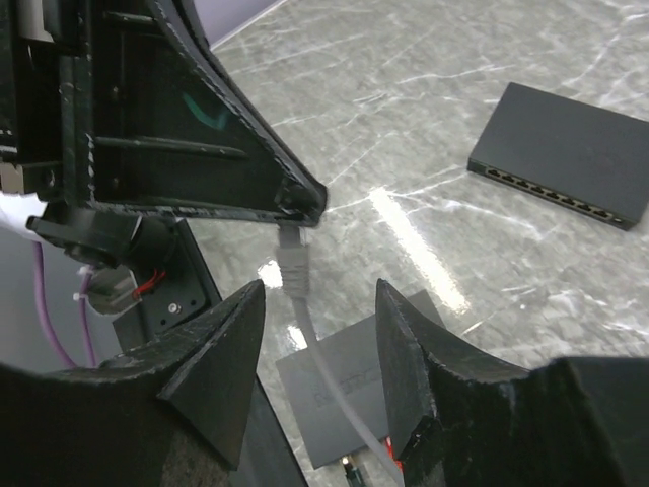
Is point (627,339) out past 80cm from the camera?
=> no
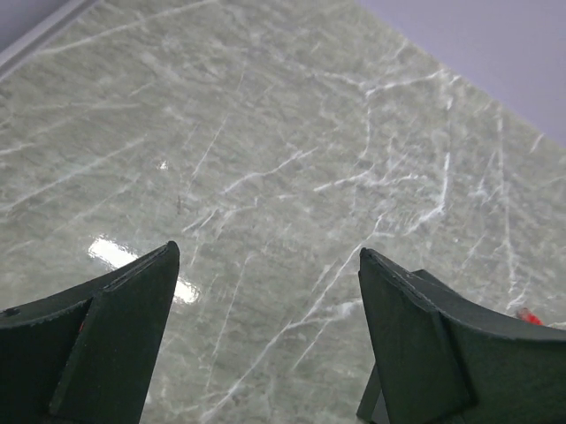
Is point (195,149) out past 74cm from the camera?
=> no
